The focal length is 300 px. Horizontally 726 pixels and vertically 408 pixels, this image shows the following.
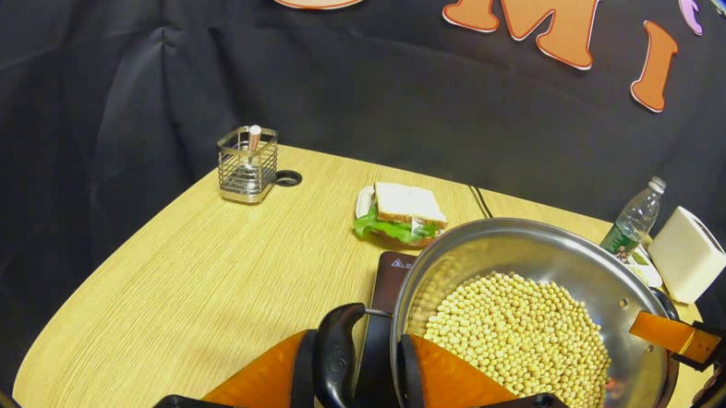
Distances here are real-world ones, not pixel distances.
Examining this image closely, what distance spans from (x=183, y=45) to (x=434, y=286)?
788mm

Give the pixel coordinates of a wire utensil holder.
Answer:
[248, 165]

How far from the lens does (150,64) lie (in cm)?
48.6

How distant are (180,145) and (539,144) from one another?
35.82 inches

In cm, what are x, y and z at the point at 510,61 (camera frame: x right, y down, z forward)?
(31.3, -34.0, 49.9)

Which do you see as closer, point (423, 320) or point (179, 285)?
point (423, 320)

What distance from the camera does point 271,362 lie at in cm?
10.1

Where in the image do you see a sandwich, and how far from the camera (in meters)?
(401,216), 0.404 meters

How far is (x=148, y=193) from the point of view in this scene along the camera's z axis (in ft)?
1.965

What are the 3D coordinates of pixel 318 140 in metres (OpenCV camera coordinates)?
(-0.108, -0.174, 0.695)

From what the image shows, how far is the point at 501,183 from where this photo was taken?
67.5 centimetres

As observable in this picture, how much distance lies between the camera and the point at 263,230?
1.266 feet

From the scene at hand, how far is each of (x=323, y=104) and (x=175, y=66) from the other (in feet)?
1.335

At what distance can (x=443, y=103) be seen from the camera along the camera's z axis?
588mm

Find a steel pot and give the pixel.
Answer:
[635,384]

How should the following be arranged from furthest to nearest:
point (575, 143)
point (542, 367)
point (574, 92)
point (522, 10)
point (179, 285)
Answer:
point (575, 143) → point (574, 92) → point (522, 10) → point (179, 285) → point (542, 367)

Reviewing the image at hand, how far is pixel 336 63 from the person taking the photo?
57.4 cm

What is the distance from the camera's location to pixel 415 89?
1.904 ft

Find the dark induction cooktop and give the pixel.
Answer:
(399, 273)

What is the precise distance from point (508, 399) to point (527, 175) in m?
0.703

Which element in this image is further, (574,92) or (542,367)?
(574,92)
